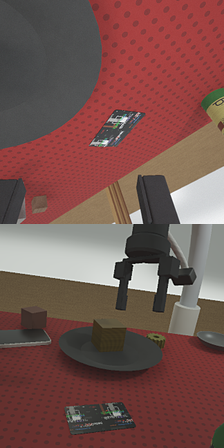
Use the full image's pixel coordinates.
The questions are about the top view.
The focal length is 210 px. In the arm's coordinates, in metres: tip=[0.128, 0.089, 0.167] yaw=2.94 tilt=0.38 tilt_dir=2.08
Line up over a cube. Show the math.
Cube: pixel (39, 204)
Spot straight below the gripper: (54, 69)
Gap right in the picture ~ -0.084 m
Gap up in the picture ~ -0.308 m
Picture right, in the arm's axes = (cos(yaw), sin(yaw)) = (cos(2.94), sin(2.94)) = (-0.980, 0.200)
Picture up, in the arm's axes = (-sin(yaw), cos(yaw)) = (-0.200, -0.980)
Move = gap right * picture right + gap up * picture up = -0.084 * (-0.980, 0.200) + (-0.308) * (-0.200, -0.980) = (0.144, 0.285) m
Target = tip + move = (0.128, 0.089) + (0.144, 0.285) = (0.272, 0.374) m
Length of the move = sqrt(0.144**2 + 0.285**2) = 0.319 m
Lined up already (within 0.02 m)? 0.319 >= 0.02, so no
